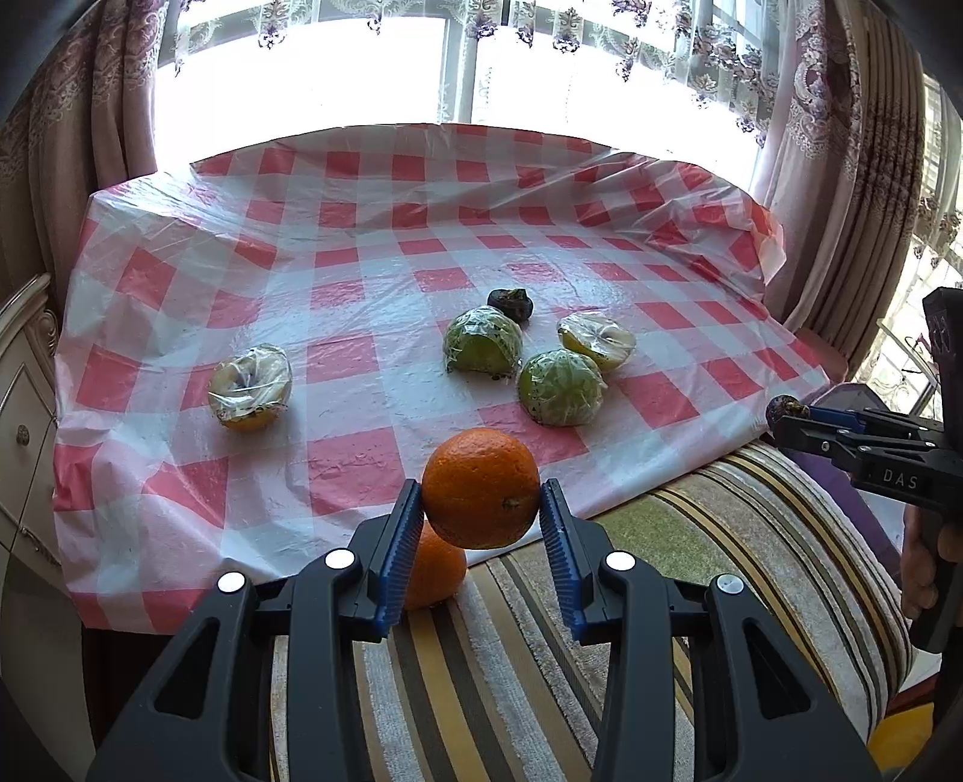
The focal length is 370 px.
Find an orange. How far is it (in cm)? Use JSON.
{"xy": [479, 484], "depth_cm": 10.8}
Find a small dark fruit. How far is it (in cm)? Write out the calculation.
Position in the image: (513, 302)
Opposite edges: (495, 290), (531, 312)
Span in the image = √((531 - 495)² + (312 - 290)²) = 42 px
Real span ≈ 3.9 cm
Distance = focal length · real span / span in the image = 370 · 3.9 / 42 = 34.4 cm
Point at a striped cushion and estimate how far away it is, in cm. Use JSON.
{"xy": [466, 693], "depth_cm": 10.7}
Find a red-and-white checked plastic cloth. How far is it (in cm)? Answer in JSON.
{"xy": [342, 245], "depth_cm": 45.9}
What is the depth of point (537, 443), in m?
0.23
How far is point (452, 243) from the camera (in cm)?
48.0
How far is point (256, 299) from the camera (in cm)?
34.3
